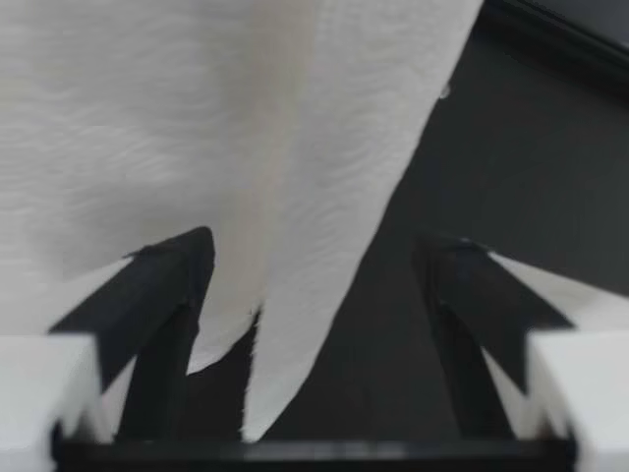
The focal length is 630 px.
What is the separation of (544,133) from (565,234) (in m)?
0.09

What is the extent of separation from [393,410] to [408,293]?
6.8 centimetres

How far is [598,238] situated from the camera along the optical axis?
40.0 cm

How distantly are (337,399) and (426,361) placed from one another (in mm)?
53

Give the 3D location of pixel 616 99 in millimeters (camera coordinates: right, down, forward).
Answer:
(246, -117, 504)

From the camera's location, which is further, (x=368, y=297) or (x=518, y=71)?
(x=518, y=71)

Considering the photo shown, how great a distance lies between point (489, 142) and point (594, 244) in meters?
0.10

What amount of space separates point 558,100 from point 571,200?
106 millimetres

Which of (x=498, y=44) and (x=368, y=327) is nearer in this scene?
(x=368, y=327)

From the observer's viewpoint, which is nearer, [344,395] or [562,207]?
[344,395]

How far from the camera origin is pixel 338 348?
30.4 cm

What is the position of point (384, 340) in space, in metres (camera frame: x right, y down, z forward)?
(0.036, 0.048, 0.312)

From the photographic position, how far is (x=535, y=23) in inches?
19.93

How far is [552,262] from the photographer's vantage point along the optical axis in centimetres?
37.7

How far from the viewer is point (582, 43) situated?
0.50 meters

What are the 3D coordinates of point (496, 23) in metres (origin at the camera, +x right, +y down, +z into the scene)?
(0.150, -0.179, 0.505)

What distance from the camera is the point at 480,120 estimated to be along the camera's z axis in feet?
1.44

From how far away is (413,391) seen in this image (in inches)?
11.80

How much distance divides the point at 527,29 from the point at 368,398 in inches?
14.26

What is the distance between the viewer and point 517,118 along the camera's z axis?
452mm

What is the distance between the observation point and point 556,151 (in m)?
0.44
